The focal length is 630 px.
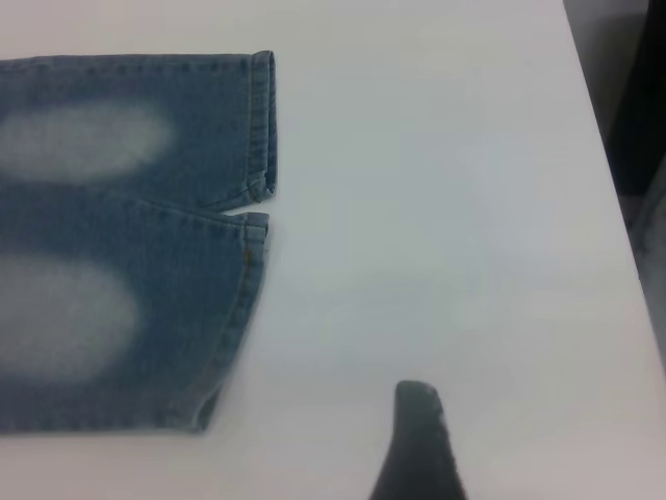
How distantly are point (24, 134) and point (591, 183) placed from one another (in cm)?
48.6

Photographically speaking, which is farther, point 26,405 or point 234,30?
point 234,30

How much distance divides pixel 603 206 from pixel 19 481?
1.464 ft

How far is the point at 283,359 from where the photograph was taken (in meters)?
0.434

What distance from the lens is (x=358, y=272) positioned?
18.31 inches

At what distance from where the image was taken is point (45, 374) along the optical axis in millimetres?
444

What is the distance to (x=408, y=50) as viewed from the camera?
1.921 feet

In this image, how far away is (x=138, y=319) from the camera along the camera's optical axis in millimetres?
462

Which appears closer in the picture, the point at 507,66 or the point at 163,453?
the point at 163,453

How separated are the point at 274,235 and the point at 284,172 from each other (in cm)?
6.3

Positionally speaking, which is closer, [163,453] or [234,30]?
[163,453]

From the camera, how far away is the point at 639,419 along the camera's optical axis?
393 mm

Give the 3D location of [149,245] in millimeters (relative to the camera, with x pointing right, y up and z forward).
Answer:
(-139, 8, 496)

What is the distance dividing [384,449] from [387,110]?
11.43 inches

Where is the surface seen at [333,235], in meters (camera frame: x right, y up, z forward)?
(0.005, 0.015, 0.484)

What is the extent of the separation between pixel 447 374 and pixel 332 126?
239 mm

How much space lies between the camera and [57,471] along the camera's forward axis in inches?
16.09

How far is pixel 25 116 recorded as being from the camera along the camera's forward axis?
0.588 meters

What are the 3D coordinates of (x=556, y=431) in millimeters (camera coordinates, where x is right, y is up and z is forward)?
(141, -108, 393)

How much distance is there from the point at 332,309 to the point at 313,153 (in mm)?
148

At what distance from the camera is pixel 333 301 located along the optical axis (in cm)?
45.4
